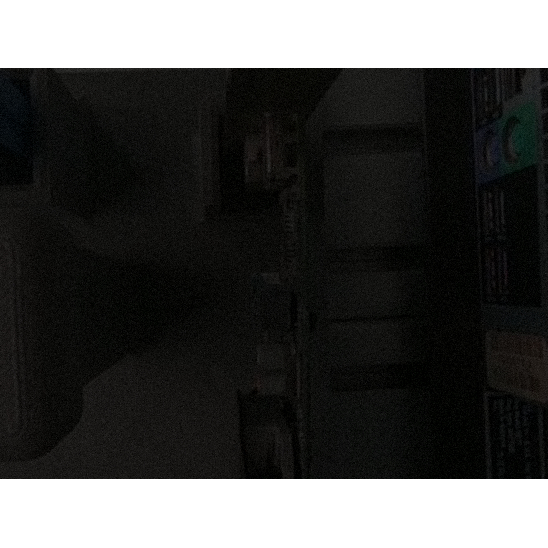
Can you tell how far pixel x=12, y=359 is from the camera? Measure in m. 0.071
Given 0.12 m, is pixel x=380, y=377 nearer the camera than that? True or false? False.
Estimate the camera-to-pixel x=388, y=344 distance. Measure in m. 0.223
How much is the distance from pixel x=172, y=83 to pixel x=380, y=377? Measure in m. 0.120
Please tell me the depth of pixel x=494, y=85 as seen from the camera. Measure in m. 0.192
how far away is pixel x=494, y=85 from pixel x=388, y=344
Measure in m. 0.088
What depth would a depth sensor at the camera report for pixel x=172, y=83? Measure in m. 0.215
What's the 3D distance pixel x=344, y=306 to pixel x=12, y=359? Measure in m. 0.161
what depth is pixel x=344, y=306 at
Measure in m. 0.223
